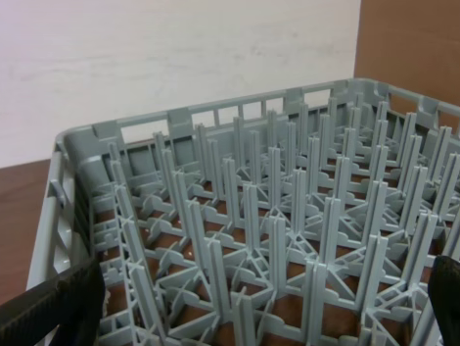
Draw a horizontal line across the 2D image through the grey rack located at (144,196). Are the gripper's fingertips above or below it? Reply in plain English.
In the 2D image, the gripper's fingertips are below the grey rack located at (144,196).

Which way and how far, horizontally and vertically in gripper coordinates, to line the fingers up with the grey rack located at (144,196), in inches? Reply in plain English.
Aligning the claw with the grey rack located at (144,196) in the gripper's own frame takes 6.2 inches to the left and 4.9 inches down.

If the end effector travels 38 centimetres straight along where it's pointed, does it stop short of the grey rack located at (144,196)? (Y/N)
N

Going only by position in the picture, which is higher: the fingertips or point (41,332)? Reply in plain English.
In the picture, the fingertips appear higher than point (41,332).

